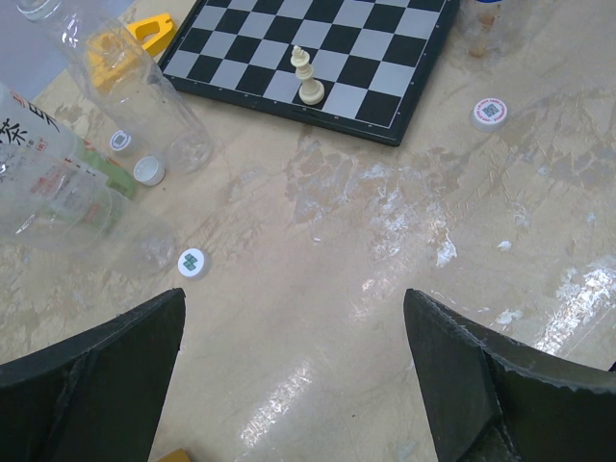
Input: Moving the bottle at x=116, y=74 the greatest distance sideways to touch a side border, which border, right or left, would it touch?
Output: Right.
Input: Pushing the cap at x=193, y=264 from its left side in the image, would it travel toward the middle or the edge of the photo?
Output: The middle.
